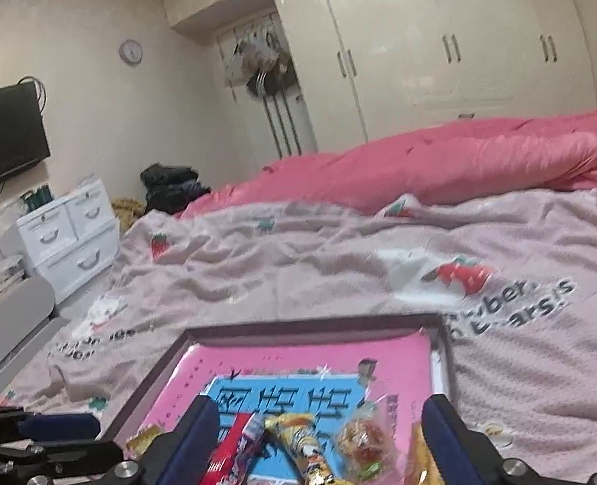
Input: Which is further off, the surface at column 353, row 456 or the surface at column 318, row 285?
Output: The surface at column 318, row 285
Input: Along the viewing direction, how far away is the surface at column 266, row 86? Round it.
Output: Approx. 3.2m
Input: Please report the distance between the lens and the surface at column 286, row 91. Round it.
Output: Approx. 3.1m
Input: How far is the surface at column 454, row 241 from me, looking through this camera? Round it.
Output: Approx. 0.4m
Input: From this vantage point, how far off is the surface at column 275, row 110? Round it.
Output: Approx. 3.3m
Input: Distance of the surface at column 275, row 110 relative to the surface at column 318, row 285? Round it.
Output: Approx. 3.2m
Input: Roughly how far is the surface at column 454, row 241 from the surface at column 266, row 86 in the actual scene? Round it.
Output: Approx. 3.2m
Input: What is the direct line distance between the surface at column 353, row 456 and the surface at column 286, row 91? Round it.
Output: Approx. 3.4m
